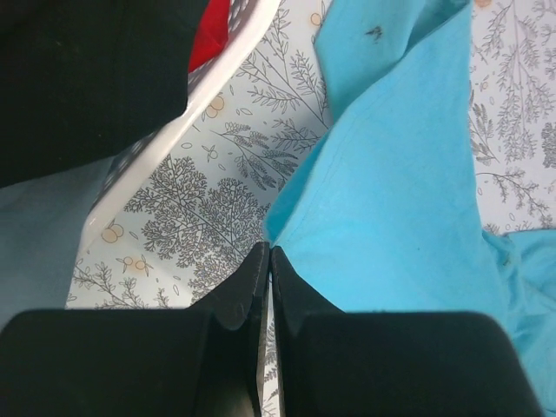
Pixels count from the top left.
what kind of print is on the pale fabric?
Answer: it has grey leafy sprigs and plant shapes with a few small orange-tan round fruits or berries.
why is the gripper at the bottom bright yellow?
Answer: it isn't yellow, the gripper is black.
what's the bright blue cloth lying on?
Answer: it's lying on a pale, patterned sheet of fabric.
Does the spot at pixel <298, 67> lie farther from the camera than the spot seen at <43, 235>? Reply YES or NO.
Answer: YES
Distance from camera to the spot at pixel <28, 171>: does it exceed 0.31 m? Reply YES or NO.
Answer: NO
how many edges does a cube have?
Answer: twelve
